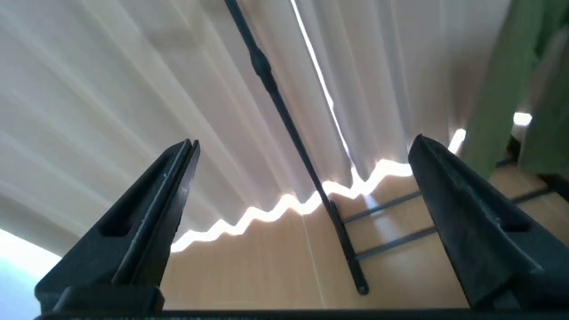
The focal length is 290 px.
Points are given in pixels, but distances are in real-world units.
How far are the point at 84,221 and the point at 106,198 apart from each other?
7.61 inches

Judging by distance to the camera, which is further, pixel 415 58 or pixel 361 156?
pixel 361 156

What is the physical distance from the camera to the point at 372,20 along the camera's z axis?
0.80 m

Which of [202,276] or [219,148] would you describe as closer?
[219,148]

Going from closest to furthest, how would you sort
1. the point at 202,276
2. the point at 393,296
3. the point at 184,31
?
the point at 184,31 < the point at 393,296 < the point at 202,276

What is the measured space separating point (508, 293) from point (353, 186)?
118.8cm

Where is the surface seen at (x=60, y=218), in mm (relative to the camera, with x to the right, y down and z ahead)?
(-896, 242, 1166)

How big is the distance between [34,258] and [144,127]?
0.83 metres

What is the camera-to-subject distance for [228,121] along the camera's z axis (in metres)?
0.97

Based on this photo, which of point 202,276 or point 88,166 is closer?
point 88,166

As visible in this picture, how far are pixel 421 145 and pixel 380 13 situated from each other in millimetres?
764

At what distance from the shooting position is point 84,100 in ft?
2.75

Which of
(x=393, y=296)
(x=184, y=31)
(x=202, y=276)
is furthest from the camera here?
(x=202, y=276)

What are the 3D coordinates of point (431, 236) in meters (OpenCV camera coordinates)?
(0.534, 0.273, 1.018)

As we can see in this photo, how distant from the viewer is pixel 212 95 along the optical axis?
0.90m

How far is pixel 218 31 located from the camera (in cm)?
74.8

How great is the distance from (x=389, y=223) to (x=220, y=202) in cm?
69.9

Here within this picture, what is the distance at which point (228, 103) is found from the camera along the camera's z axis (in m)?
0.93

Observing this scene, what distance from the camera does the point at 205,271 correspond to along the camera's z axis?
51.38 inches

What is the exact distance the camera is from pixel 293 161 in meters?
1.12

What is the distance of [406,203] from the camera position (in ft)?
3.71

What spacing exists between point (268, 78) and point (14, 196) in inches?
42.84

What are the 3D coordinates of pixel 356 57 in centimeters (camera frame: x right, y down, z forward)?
(22.7, -30.5, 86.3)
